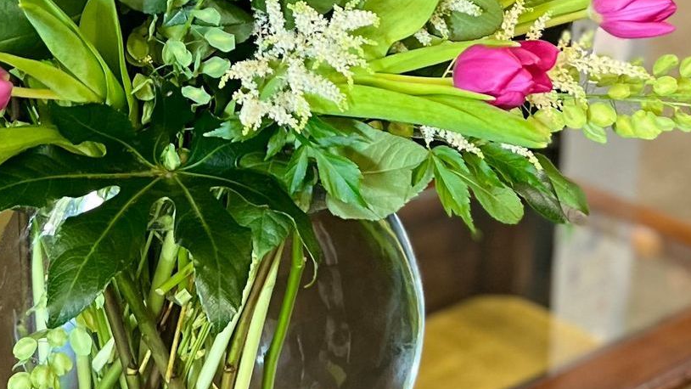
A straight line from pixel (285, 31) to the green leaf at (441, 112) would be 8.1 centimeters long.
Between the round glass bowl vase at (221, 376) and pixel (267, 93), the distance is 18.0 centimeters.
The distance of pixel (92, 115) from pixel (361, 155) is about 13.6 centimeters.
Along the camera's viewing axis, the green leaf at (441, 112) is 106.5 centimeters out.
